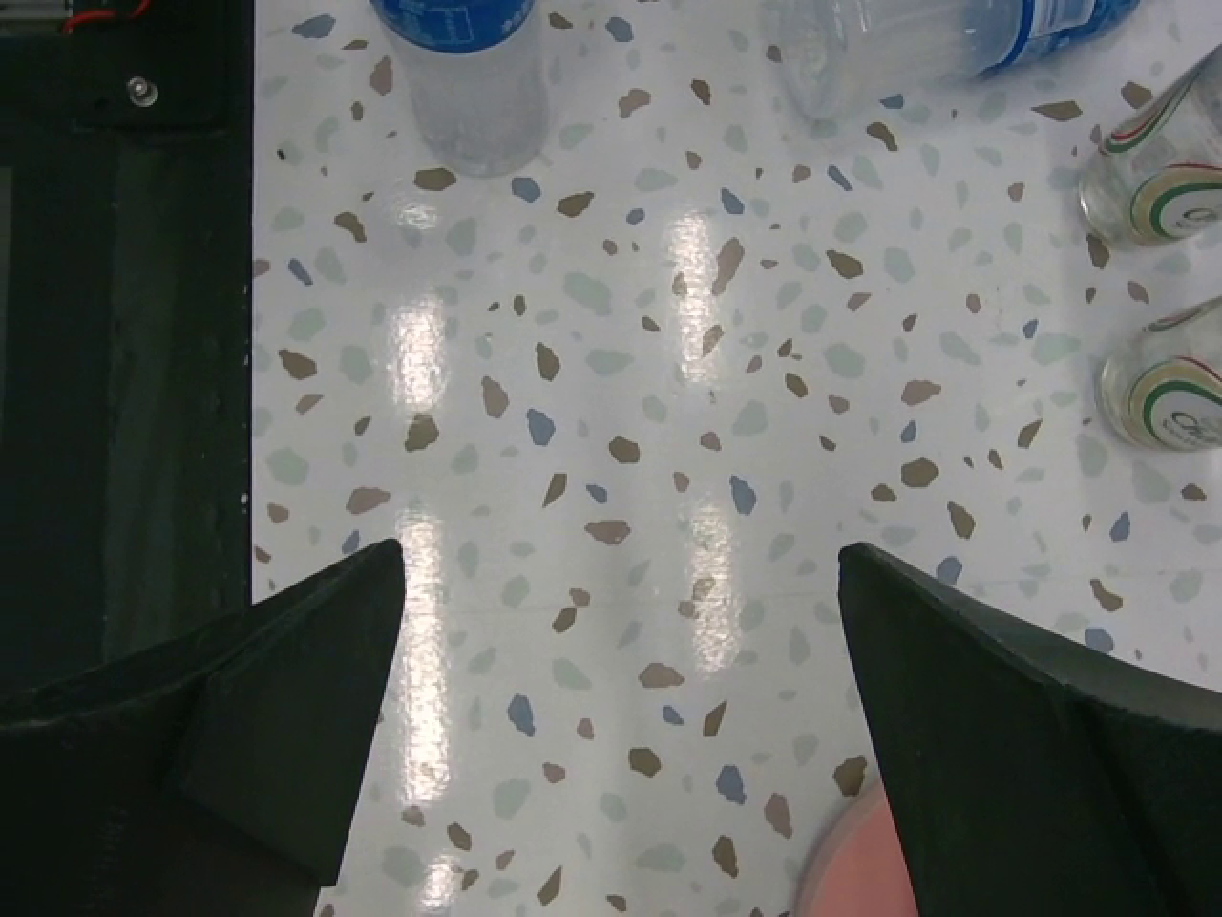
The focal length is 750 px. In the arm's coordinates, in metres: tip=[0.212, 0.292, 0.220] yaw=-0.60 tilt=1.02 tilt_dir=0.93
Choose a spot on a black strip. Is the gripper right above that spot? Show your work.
Black strip: at (115, 383)
Going straight down, the gripper lands at: (597, 570)
Offset right in the picture ≈ -0.227 m
Offset up in the picture ≈ 0.088 m
Picture right, in the arm's axes = (cos(yaw), sin(yaw)) = (cos(-0.60), sin(-0.60)) = (0.825, -0.565)
Picture up, in the arm's axes = (-sin(yaw), cos(yaw)) = (0.565, 0.825)
Move = offset right × picture right + offset up × picture up = -0.227 × (0.825, -0.565) + 0.088 × (0.565, 0.825) = (-0.138, 0.201) m
New position = tip + move = (0.212, 0.292) + (-0.138, 0.201) = (0.074, 0.493) m
Length of the move = √((-0.138)² + 0.201²) = 0.244 m
Lined up (within 0.02 m)? 0.244 ≥ 0.02, so no
